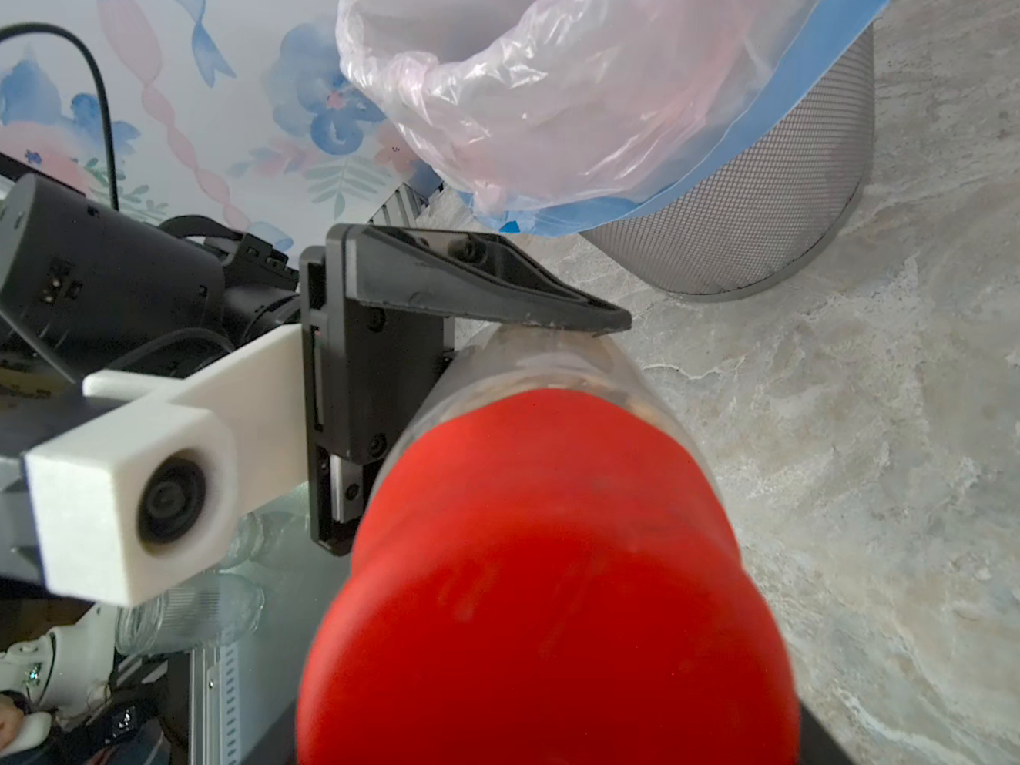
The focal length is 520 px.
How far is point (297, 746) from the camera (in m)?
0.067
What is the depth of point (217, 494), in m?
0.121
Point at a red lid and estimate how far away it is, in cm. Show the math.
Pixel: (515, 613)
Opposite edges: (329, 612), (768, 610)
Span in the image = √((768 - 329)² + (612 - 610)²) = 439 px
Actual span ≈ 5.1 cm
Distance from the camera = focal length × actual span / span in the image = 520 × 5.1 / 439 = 6.0 cm
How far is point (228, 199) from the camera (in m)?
0.669
